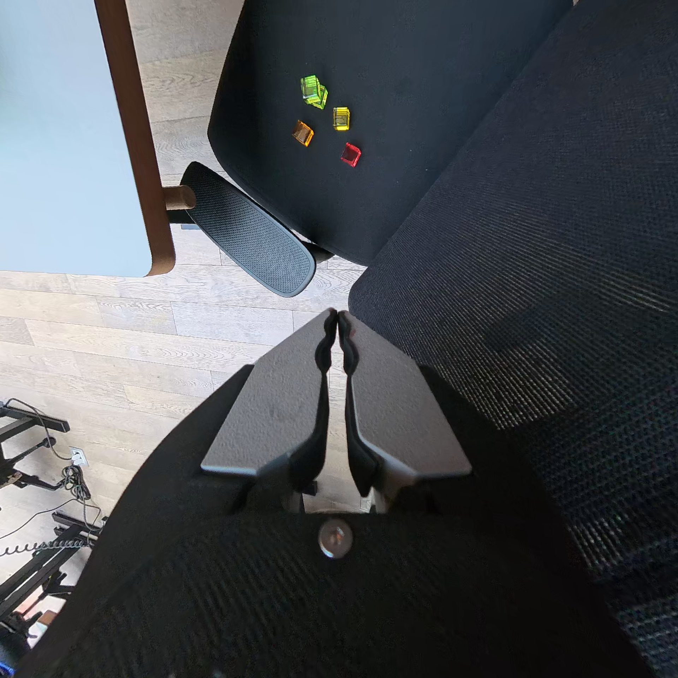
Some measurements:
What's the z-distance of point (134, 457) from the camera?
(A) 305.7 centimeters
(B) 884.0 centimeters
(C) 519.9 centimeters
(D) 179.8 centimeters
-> (D)
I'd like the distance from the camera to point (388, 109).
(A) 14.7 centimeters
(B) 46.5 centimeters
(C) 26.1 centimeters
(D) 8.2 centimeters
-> (B)
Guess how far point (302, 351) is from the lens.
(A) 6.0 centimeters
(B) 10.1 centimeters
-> (B)
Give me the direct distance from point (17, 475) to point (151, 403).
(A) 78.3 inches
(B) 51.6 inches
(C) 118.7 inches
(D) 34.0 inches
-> (B)
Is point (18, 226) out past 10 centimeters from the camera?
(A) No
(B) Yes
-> (B)
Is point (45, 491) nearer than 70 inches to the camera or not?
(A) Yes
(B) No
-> (B)
